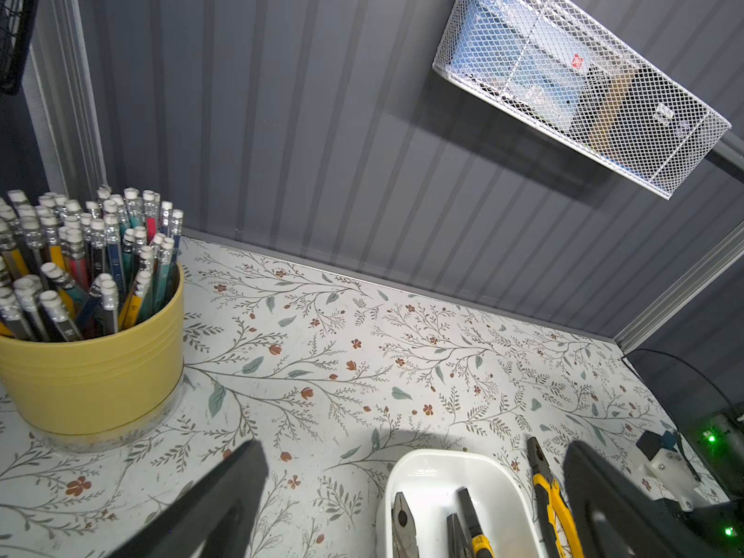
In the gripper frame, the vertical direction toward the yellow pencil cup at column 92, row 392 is down.
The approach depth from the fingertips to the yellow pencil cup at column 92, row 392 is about 11 centimeters.
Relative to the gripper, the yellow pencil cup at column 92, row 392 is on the left.
